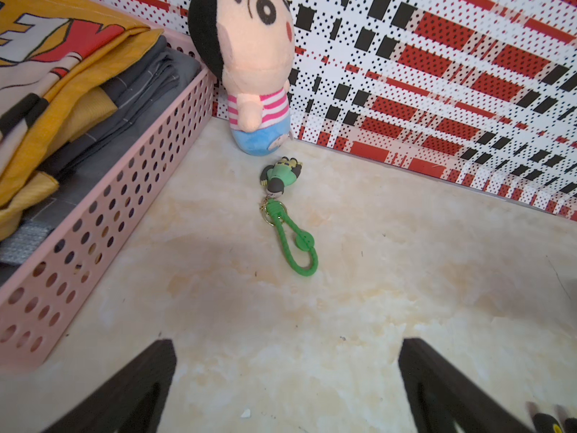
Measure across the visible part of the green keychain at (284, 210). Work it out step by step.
Real span ≈ 12.7 cm
Endpoints: (276, 163), (295, 271)
Span in the image = √((295 − 276)² + (271 − 163)²) = 110 px
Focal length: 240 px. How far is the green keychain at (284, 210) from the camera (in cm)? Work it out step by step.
Distance = focal length × real span / span in the image = 240 × 12.7 / 110 = 27.7 cm
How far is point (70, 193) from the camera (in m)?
0.17
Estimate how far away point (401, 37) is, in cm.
30.7
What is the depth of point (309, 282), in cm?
25.3
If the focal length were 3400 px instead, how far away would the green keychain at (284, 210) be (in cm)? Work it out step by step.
Distance = focal length × real span / span in the image = 3400 × 12.7 / 110 = 392.5 cm
